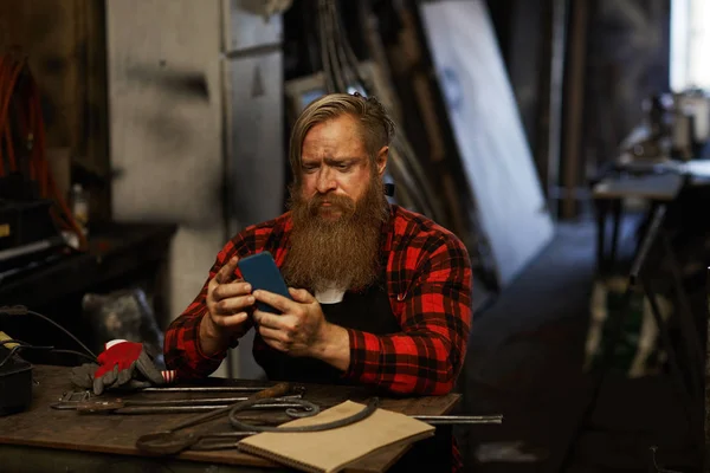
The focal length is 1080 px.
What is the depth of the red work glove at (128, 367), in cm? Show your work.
Edges: (77, 386), (173, 371)
Actual size parallel to the image plane ≈ 24.3 cm
Size in the image = √((173 − 77)² + (386 − 371)²) = 97 px
Distance = focal length × actual size ÷ size in the image = 1080 × 24.3 ÷ 97 = 270.6 cm
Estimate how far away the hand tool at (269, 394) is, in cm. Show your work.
Edges: (137, 448), (298, 386)
Actual size parallel to the image plane ≈ 36.2 cm
Size in the image = √((298 − 137)² + (448 − 386)²) = 173 px
Distance = focal length × actual size ÷ size in the image = 1080 × 36.2 ÷ 173 = 226.0 cm
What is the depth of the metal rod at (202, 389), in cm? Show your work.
Edges: (141, 388), (264, 388)
Actual size parallel to the image plane ≈ 30.5 cm
Size in the image = 264 − 141 = 123 px
Distance = focal length × actual size ÷ size in the image = 1080 × 30.5 ÷ 123 = 267.8 cm
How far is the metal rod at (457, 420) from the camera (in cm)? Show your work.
Edges: (418, 420), (503, 419)
Actual size parallel to the image plane ≈ 19.0 cm
Size in the image = √((503 − 418)² + (420 − 419)²) = 85 px
Distance = focal length × actual size ÷ size in the image = 1080 × 19.0 ÷ 85 = 241.4 cm
